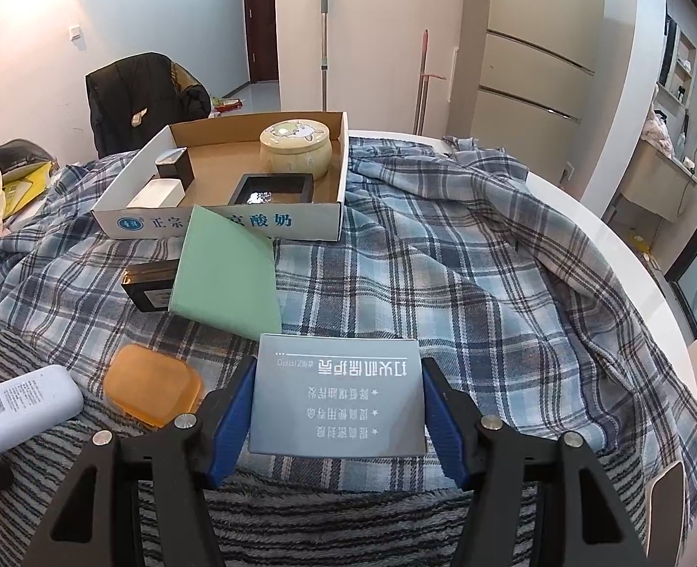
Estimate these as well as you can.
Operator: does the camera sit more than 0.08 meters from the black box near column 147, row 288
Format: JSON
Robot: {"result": true}
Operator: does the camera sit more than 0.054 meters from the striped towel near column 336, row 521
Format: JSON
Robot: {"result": true}
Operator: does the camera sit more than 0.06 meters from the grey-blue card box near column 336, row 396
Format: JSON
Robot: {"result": true}
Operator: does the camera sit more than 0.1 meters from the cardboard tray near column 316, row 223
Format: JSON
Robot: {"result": true}
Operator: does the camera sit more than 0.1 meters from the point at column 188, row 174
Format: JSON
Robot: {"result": true}
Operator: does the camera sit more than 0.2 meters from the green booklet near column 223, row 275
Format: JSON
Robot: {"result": false}
